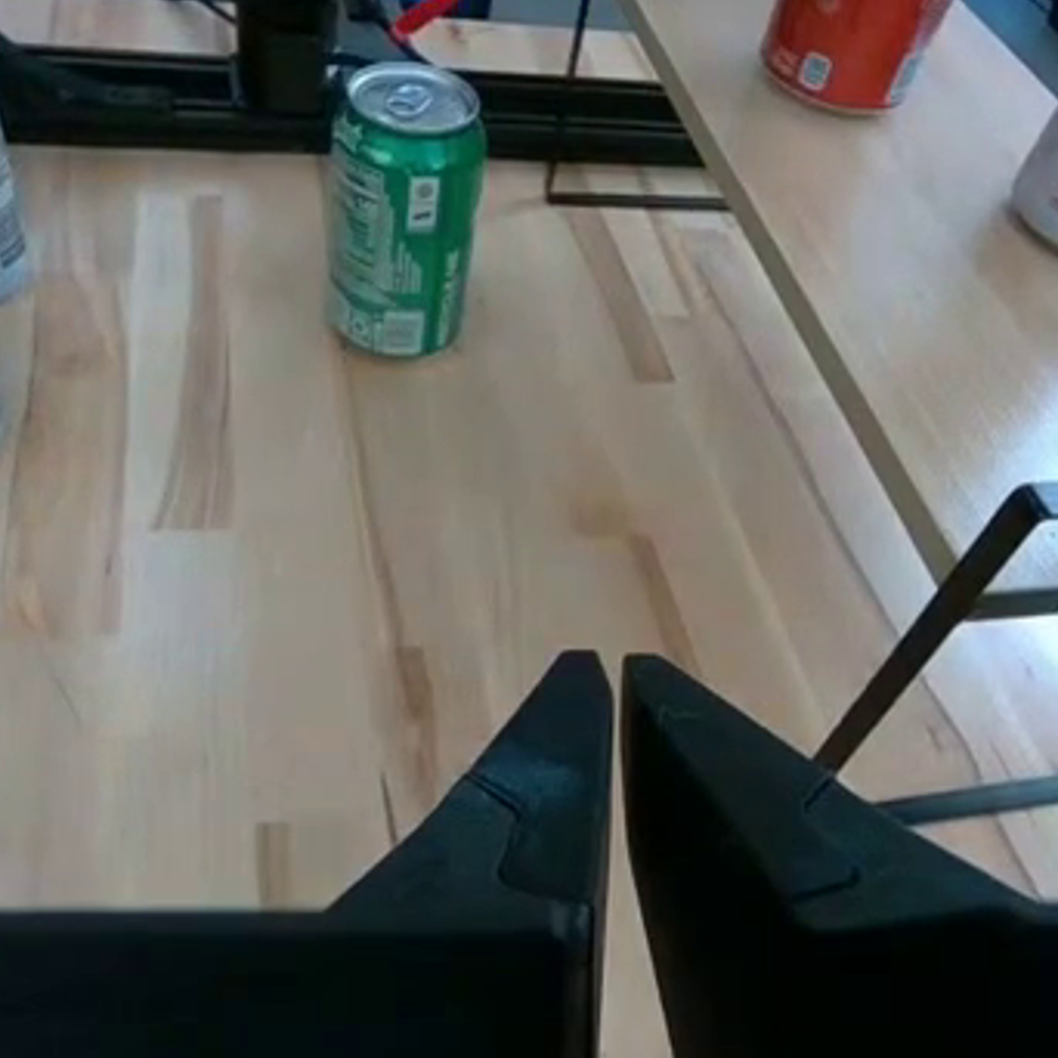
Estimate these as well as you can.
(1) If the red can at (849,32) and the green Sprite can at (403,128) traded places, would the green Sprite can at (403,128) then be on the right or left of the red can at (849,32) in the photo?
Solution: right
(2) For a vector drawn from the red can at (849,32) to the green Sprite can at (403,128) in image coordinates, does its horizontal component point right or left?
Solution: left
